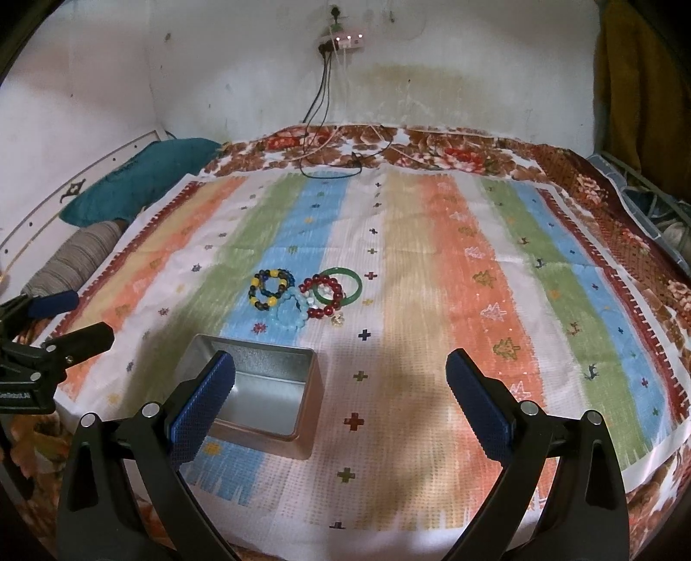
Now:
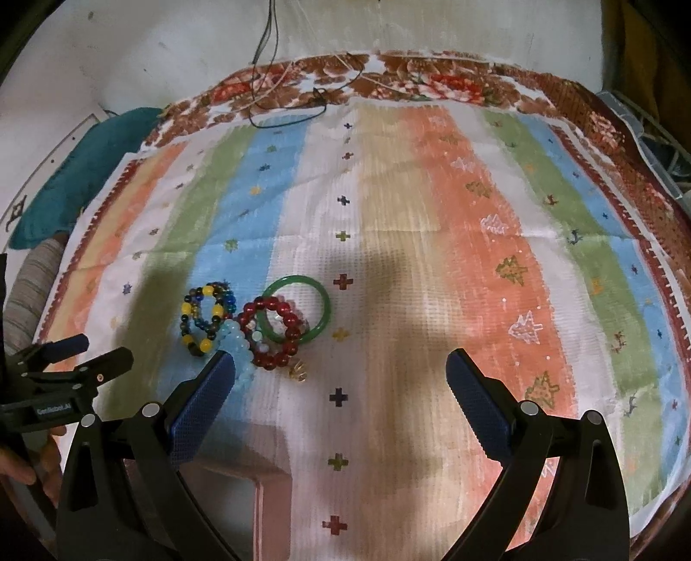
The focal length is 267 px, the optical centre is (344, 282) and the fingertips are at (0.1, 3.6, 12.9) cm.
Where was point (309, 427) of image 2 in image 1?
[341, 355]
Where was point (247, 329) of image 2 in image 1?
[303, 295]
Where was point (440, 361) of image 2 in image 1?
[431, 322]
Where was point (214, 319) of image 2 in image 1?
[280, 287]
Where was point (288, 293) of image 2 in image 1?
[334, 277]
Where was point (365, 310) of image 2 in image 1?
[384, 290]
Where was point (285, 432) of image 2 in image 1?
[324, 357]
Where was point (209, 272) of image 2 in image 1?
[274, 264]
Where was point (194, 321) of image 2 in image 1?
[260, 290]
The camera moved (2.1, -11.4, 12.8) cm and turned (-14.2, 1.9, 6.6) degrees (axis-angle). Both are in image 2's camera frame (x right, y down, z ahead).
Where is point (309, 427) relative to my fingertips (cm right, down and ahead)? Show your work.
Match in image 1: (341, 355)
Lens distortion: too large to triangulate
Depth ≈ 19.6 cm
Right of the camera ≈ -3.0 cm
Down from the camera ≈ 12.1 cm
From the fingertips = (right, down, depth) - fingertips = (-3.0, 12.1, 19.6) - (0.1, 3.6, 12.9) = (-3.1, 8.5, 6.7) cm
Between the fingers? no
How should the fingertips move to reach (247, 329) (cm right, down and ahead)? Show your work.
Match in image 1: (303, 295)
Lens distortion: small
With the camera's turn undone = (303, 295) rotated by (14.2, -1.9, -6.6) degrees = (291, 233)
Disparity in y = 233 - 329 = -96 px
Pixels from centre = 233 - 282 = -49 px
Depth = (focal length × move down - pixels from centre × move ahead) / disparity = (267 × (-11.4) - (-49) × 12.8) / (-96) = (-3043.8 - (-627.2)) / (-96) = -2416.6 / (-96) = 25.2 cm
Right of the camera ≈ -9.8 cm
Down from the camera ≈ 4.8 cm
From the fingertips = (right, down, depth) - fingertips = (-9.8, 4.8, 25.2) - (0.1, 3.6, 12.9) = (-9.9, 1.2, 12.3) cm
Between the fingers? no
